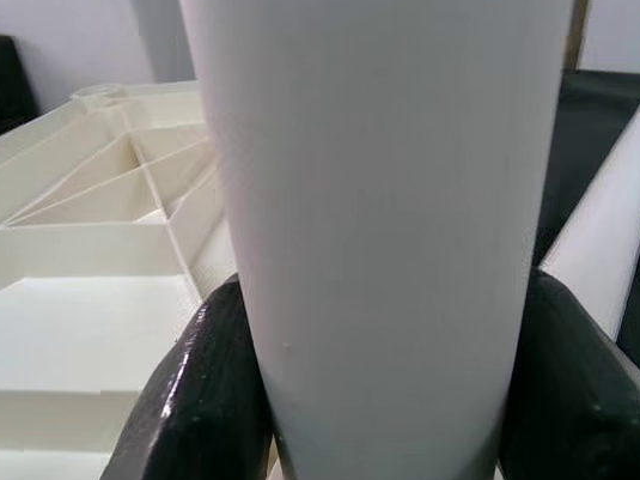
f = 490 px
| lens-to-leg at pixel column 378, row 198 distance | 5.1 centimetres |
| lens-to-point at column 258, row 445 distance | 6.4 centimetres |
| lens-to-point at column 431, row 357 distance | 5.6 centimetres |
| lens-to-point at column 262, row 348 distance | 6.2 centimetres |
